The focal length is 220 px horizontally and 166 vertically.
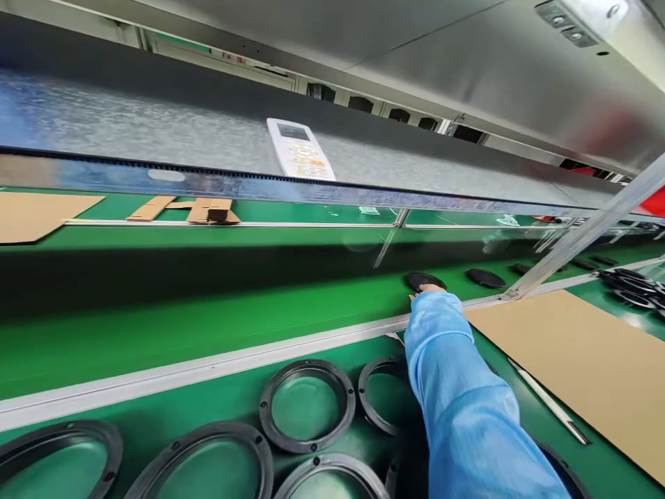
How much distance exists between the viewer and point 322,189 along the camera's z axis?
209 mm

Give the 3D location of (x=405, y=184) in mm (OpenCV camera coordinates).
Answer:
(106, -124, 309)

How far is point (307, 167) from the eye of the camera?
21.1 centimetres

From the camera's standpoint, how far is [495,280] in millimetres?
732

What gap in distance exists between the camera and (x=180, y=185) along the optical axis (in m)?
0.175

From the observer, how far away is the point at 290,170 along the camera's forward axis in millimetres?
207

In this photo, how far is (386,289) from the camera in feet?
2.172

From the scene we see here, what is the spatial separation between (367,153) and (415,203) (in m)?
0.143

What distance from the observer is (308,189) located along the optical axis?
0.205m

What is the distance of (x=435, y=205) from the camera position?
276mm

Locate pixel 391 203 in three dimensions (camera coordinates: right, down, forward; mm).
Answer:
(68, -70, 249)

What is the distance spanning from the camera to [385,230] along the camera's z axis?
121.2 centimetres

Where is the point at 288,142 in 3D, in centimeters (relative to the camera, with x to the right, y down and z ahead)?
(-4.6, -15.2, 23.8)
